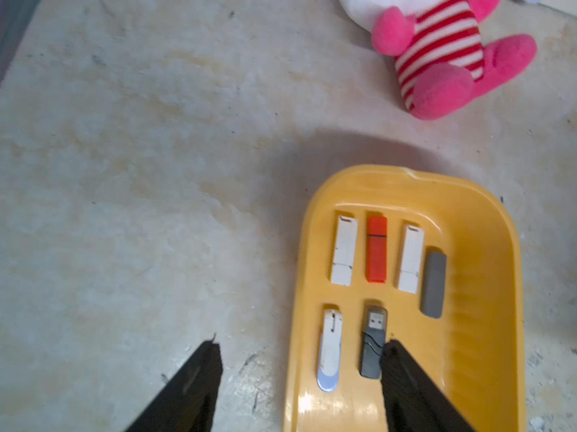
Among the shallow yellow plastic storage box near [464, 347] and the small dark swivel drive near [372, 337], the end effector's fingertips are closer to the small dark swivel drive.
